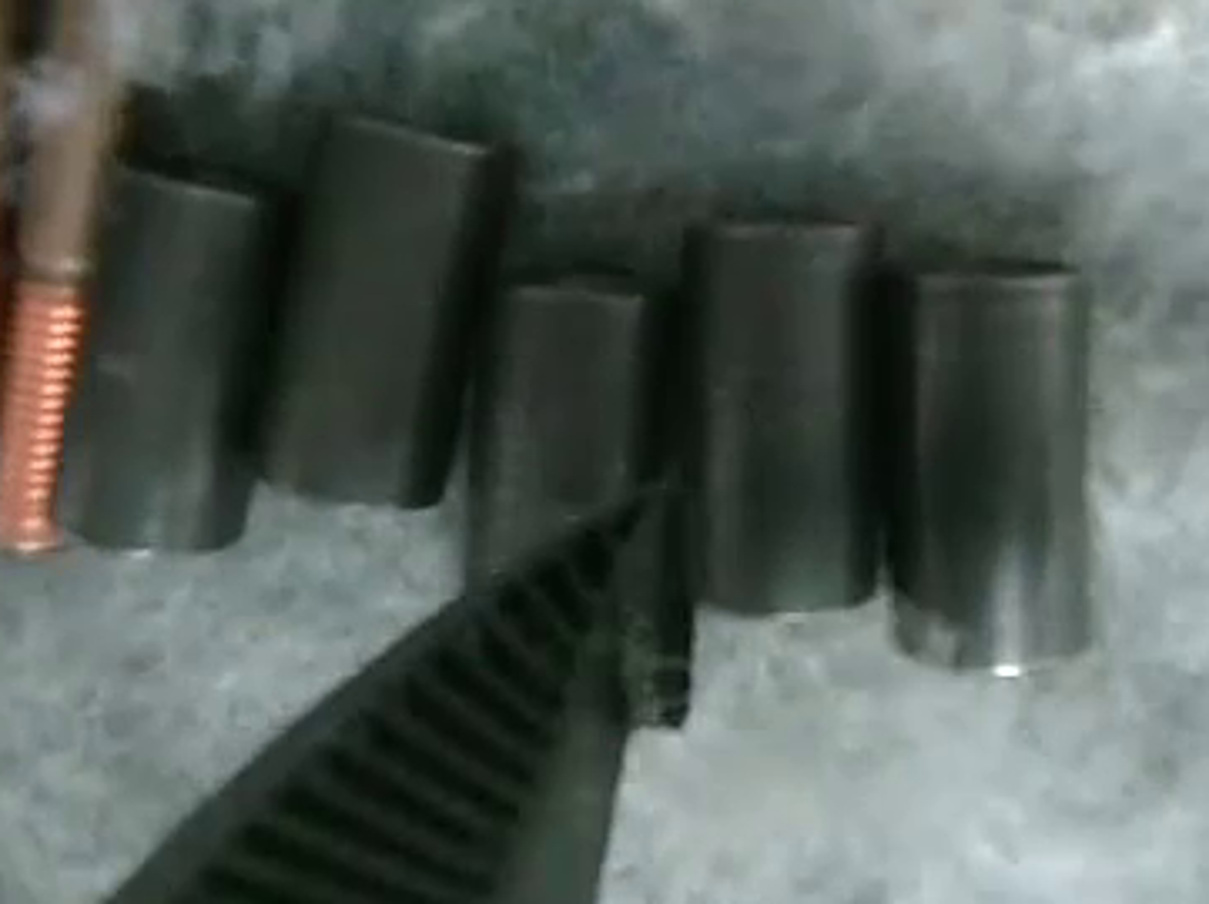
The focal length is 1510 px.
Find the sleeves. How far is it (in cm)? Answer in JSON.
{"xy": [778, 416], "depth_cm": 12.5}
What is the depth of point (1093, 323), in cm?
13.6
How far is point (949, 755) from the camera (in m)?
0.139
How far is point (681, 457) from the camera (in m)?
0.130
